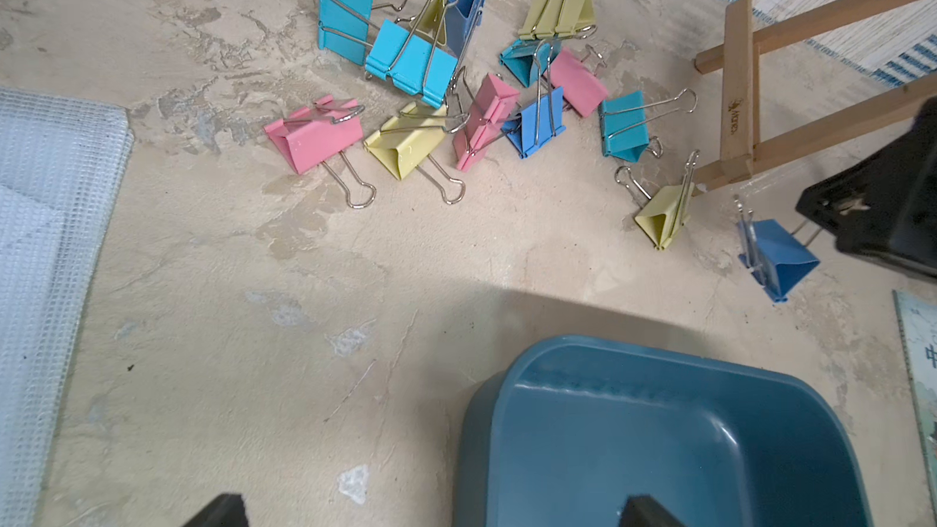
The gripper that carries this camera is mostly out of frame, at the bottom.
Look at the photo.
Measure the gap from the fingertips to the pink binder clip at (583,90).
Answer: approximately 31.9 cm
